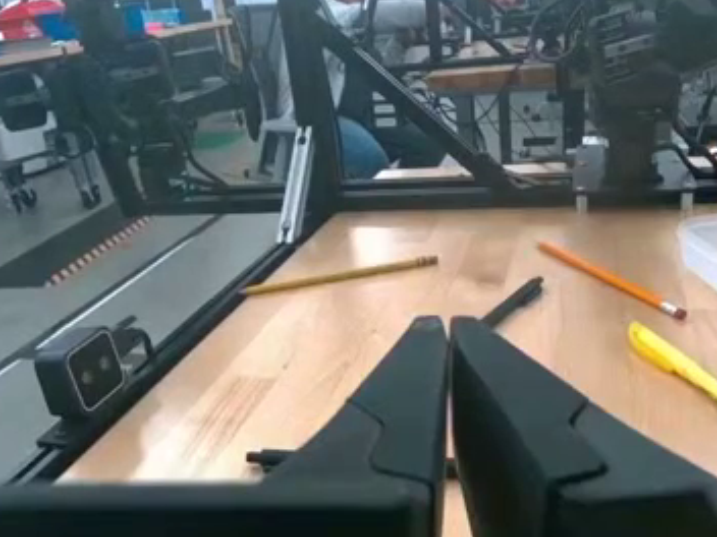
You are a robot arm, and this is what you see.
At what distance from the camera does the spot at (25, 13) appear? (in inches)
about 152.7 inches
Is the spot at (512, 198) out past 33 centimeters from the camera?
yes
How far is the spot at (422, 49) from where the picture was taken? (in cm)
about 213.5 centimeters
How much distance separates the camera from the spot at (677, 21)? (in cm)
about 49.8 centimeters
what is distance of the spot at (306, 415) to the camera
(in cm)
about 42.3 centimeters
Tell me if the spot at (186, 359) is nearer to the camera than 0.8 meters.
yes
